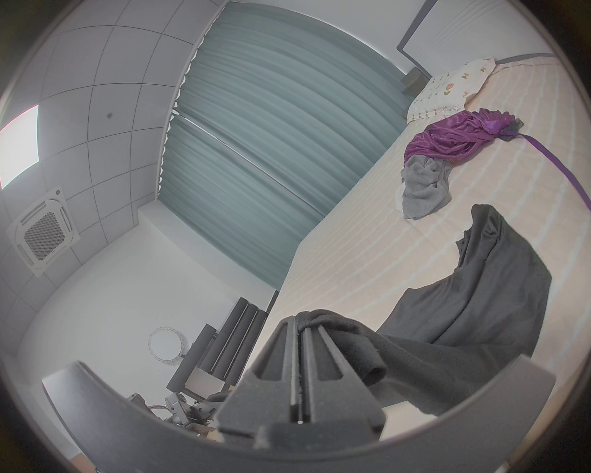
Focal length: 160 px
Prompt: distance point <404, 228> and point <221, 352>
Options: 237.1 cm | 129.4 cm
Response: 237.1 cm

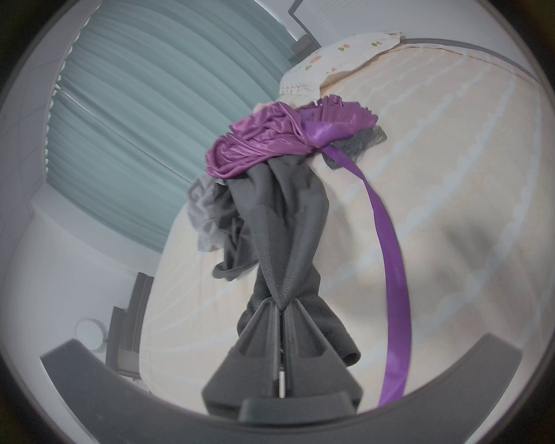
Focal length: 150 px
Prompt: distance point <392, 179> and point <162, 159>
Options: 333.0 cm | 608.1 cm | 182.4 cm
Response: 182.4 cm

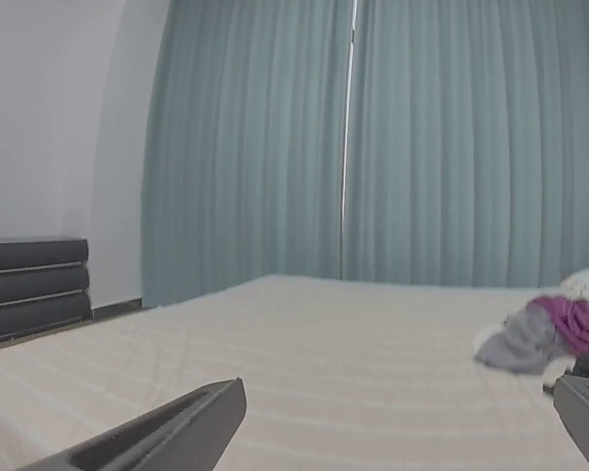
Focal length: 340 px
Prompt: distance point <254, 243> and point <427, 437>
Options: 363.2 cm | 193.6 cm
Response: 193.6 cm

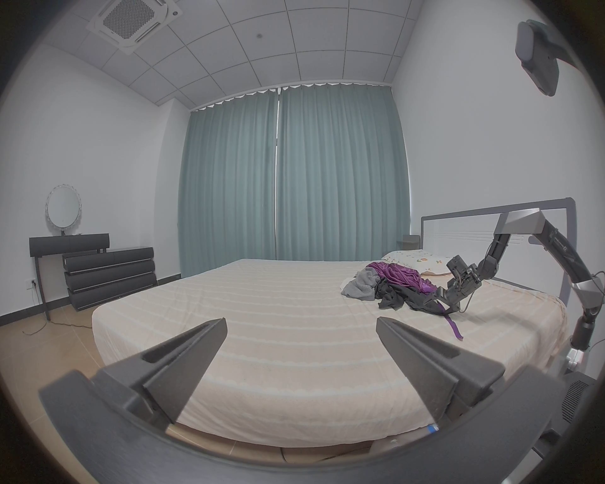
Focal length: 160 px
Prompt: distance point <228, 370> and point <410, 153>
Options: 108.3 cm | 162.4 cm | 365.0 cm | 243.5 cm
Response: 243.5 cm

